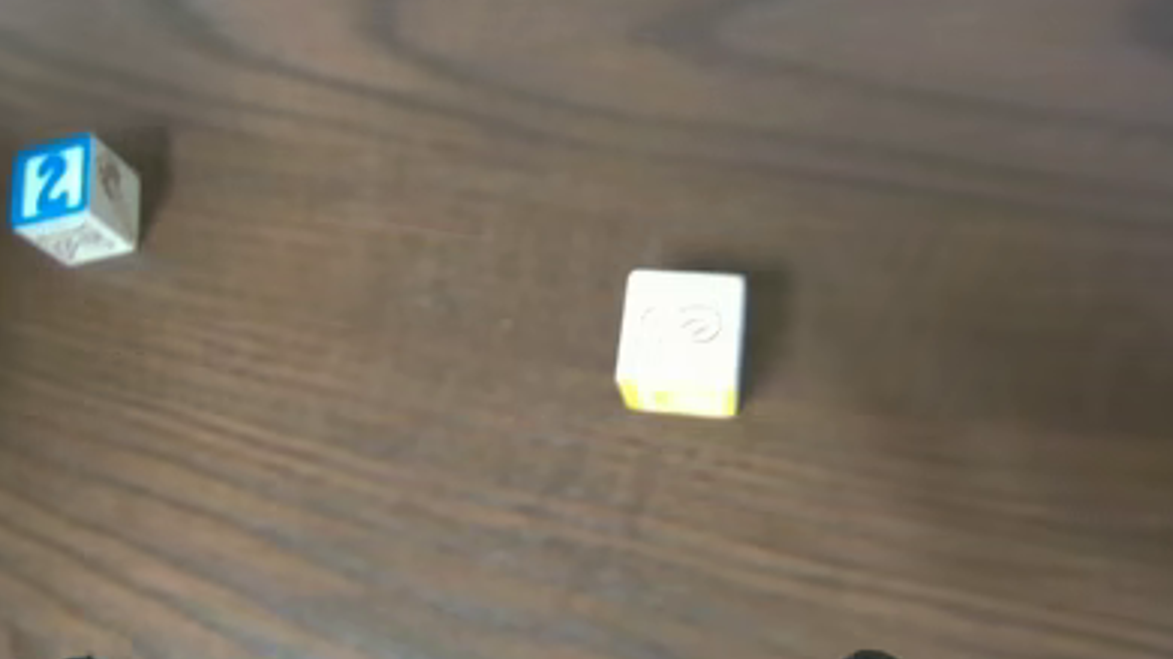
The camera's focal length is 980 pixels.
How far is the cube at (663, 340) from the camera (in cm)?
24.7
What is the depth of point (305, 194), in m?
0.328
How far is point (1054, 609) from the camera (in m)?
0.233
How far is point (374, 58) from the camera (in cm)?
33.8
